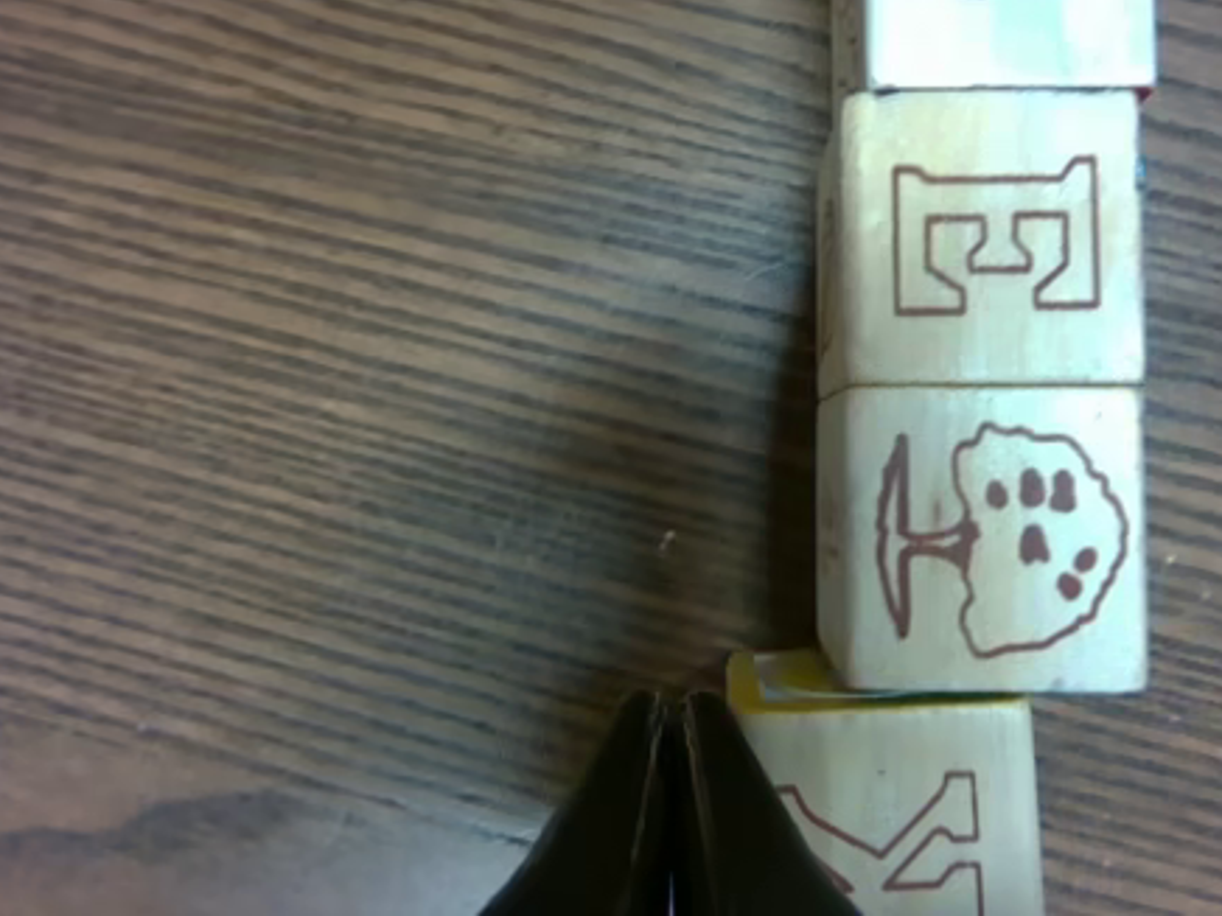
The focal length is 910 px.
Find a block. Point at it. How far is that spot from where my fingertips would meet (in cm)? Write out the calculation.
Where the fingertips would meet: pixel (665, 742), depth ≈ 9.5 cm
Block: pixel (985, 589), depth ≈ 8.9 cm
Forward = object depth - fingertip depth = 8.9 - 9.5 = -0.6 cm
Right of the fingertips ≈ 3.1 cm
Down from the fingertips ≈ -1.7 cm
Total distance = sqrt(forward^2 + right^2 + down^2) = sqrt((-0.6)^2 + 3.1^2 + (-1.7)^2) = 3.6 cm
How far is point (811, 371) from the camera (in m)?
0.121
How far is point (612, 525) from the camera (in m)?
0.121
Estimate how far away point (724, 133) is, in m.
0.124
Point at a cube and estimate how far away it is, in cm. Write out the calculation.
Location: (985, 233)
Edges: (976, 95), (982, 383)
Span in pixels = sqrt((982 - 976)^2 + (383 - 95)^2) = 288 px
Actual span ≈ 3.0 cm
Distance from the camera = focal length * actual span / span in pixels = 910 * 3.0 / 288 = 9.5 cm
